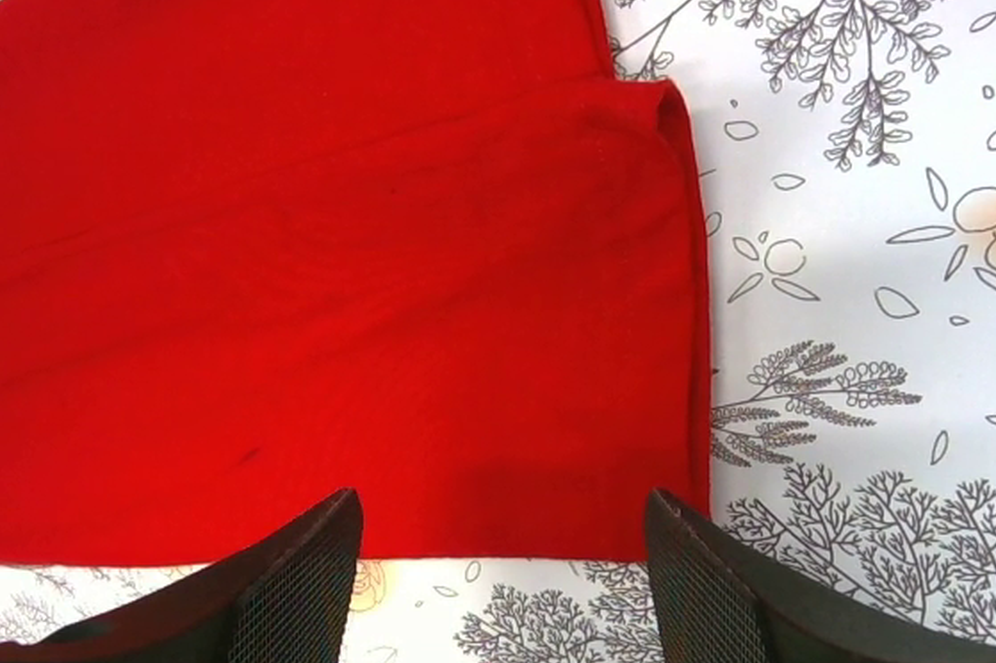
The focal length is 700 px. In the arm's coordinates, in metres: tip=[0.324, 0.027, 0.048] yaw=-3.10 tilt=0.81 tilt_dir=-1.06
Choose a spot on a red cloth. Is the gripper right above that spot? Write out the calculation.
Red cloth: at (285, 243)
Where the gripper would land: (558, 470)
Gap right in the picture ≈ -0.082 m
Gap up in the picture ≈ 0.058 m
Picture right, in the arm's axes = (cos(yaw), sin(yaw)) = (cos(-3.10), sin(-3.10)) = (-0.999, -0.042)
Picture up, in the arm's axes = (-sin(yaw), cos(yaw)) = (0.042, -0.999)
Move = gap right × picture right + gap up × picture up = -0.082 × (-0.999, -0.042) + 0.058 × (0.042, -0.999) = (0.084, -0.054) m
New position = tip + move = (0.324, 0.027) + (0.084, -0.054) = (0.408, -0.027) m
Distance to move = √(0.084² + (-0.054)²) = 0.100 m
Lined up (within 0.02 m)? 0.100 ≥ 0.02, so no
